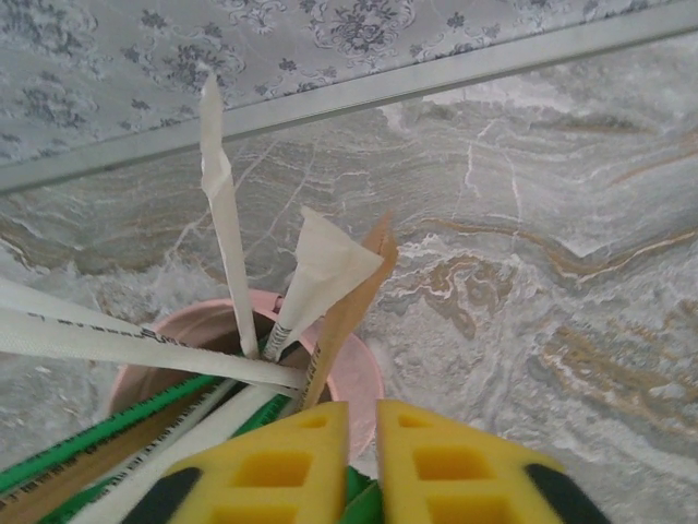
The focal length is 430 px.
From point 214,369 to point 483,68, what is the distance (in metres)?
0.252

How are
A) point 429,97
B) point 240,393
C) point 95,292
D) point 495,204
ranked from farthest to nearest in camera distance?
point 95,292
point 429,97
point 495,204
point 240,393

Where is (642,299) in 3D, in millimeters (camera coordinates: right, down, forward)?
(162, 21, 238)

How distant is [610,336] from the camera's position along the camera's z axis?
0.781 ft

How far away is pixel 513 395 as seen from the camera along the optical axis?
0.243m

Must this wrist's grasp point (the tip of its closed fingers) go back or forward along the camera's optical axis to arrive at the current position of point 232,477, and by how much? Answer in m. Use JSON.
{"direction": "back", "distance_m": 0.032}

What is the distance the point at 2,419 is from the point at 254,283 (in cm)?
21.3

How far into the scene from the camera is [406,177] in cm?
28.0

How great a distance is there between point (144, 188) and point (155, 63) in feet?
0.293

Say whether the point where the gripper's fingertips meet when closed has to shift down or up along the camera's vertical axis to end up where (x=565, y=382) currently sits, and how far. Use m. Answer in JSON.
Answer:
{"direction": "down", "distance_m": 0.032}

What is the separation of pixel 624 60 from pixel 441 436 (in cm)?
29.2

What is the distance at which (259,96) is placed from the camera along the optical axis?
324mm

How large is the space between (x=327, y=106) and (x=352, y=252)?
256 mm

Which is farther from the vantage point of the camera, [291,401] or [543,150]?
[543,150]

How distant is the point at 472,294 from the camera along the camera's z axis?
0.845 ft

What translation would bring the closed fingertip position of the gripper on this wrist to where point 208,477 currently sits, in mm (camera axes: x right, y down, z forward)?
(-22, -4, -32)

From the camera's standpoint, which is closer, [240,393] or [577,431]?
[240,393]

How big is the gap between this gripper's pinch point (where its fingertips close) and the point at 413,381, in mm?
169

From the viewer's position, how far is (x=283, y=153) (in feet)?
0.987

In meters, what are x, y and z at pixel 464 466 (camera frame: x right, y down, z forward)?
(0.018, 0.034, 0.070)

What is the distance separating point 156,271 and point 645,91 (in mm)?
341

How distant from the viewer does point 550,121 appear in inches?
10.52

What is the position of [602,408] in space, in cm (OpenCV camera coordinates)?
(13.6, 8.0, 23.2)

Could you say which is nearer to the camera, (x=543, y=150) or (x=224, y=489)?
(x=224, y=489)

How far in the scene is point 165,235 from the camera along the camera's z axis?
0.307m

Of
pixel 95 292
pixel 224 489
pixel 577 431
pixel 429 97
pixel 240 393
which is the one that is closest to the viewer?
pixel 224 489

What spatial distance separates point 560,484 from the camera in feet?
0.191
